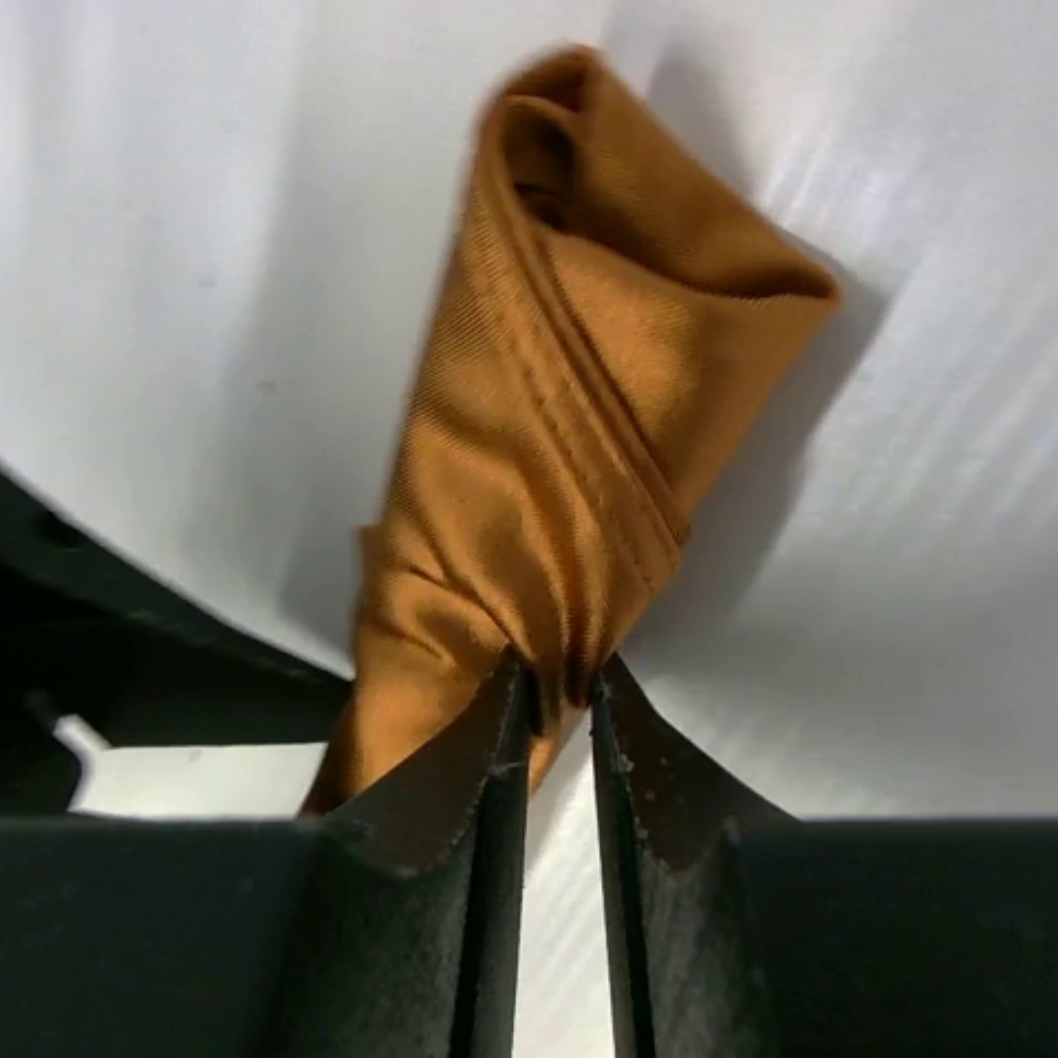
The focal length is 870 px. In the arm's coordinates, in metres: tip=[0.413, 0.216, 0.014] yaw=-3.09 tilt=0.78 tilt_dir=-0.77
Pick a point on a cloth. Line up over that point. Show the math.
Cloth: at (622, 318)
Where the gripper would land: (560, 651)
Offset right in the picture ~ 0.016 m
Offset up in the picture ~ 0.057 m
Picture right, in the arm's axes = (cos(yaw), sin(yaw)) = (cos(-3.09), sin(-3.09)) = (-0.999, -0.052)
Picture up, in the arm's axes = (-sin(yaw), cos(yaw)) = (0.052, -0.999)
Move = offset right * picture right + offset up * picture up = 0.016 * (-0.999, -0.052) + 0.057 * (0.052, -0.999) = (-0.013, -0.058) m
Goal = tip + move = (0.413, 0.216) + (-0.013, -0.058) = (0.400, 0.158) m
Distance to move = sqrt((-0.013)**2 + (-0.058)**2) = 0.059 m
Lined up before moving (within 0.02 m)? 0.059 >= 0.02, so no
